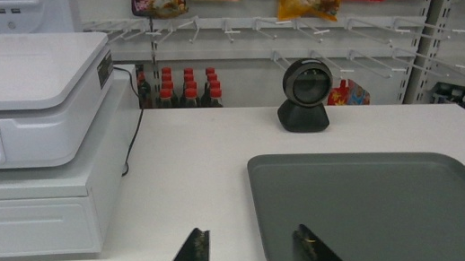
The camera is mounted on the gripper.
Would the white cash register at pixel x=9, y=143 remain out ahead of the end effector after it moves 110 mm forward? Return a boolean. True
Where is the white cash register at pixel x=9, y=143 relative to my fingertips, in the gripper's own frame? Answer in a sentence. The gripper should go 202 mm left, 89 mm down and 222 mm forward.
